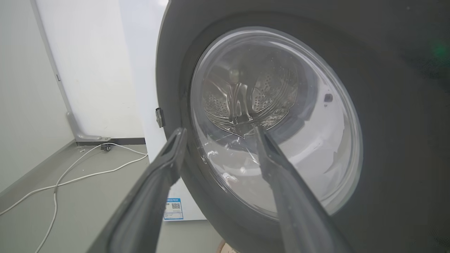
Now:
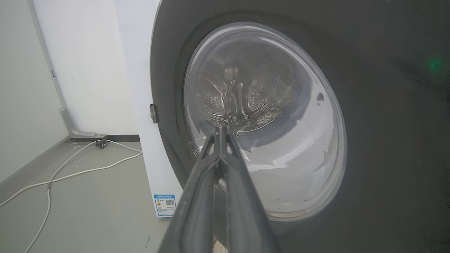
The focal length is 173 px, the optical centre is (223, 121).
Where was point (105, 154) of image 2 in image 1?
[110, 157]
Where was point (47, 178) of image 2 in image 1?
[53, 182]
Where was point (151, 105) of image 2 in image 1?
[157, 109]
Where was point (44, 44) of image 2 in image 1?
[49, 49]
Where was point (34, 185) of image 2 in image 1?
[41, 189]
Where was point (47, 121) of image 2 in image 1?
[53, 125]
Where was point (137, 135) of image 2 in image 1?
[142, 138]
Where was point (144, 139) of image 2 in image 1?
[149, 143]
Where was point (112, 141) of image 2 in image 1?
[117, 145]
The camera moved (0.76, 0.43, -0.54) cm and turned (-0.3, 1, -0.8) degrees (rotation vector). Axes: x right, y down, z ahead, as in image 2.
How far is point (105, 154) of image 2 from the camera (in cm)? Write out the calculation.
Match in image 1: (110, 157)
Lens distortion: small
Without the rotation = (110, 157) rotated by (0.3, -1, 0.8) degrees = (105, 155)
Parallax in y = 155 - 154 = 1 px, too small to triangulate
Depth ~ 104.0 cm
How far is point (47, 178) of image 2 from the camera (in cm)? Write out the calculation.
Match in image 1: (53, 182)
Lens distortion: too large to triangulate
Depth ~ 83.8 cm
